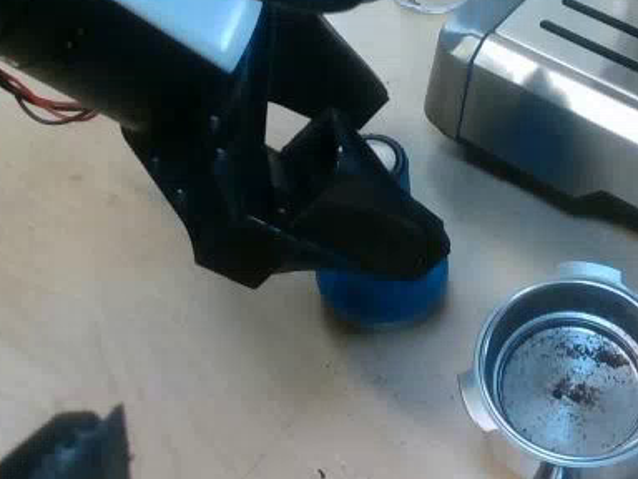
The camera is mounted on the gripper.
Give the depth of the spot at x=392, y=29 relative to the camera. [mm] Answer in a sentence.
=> Looking through the camera, the spot at x=392, y=29 is about 475 millimeters away.
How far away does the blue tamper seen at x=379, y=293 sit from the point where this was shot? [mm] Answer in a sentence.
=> The camera's distance to the blue tamper seen at x=379, y=293 comes out to 360 millimeters.
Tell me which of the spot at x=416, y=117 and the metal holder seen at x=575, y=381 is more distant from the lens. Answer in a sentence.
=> Of the two, the spot at x=416, y=117 and the metal holder seen at x=575, y=381, the farther is the spot at x=416, y=117.
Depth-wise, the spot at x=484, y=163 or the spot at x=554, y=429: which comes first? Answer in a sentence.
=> For the spot at x=484, y=163 versus the spot at x=554, y=429, closer to the camera is the spot at x=554, y=429.
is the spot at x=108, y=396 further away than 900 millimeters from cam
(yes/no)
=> No.
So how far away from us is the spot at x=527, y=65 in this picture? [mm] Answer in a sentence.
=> The camera is separated from the spot at x=527, y=65 by 375 millimeters.
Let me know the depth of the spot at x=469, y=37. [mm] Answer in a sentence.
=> Along the camera's viewing axis, the spot at x=469, y=37 is 388 millimeters out.
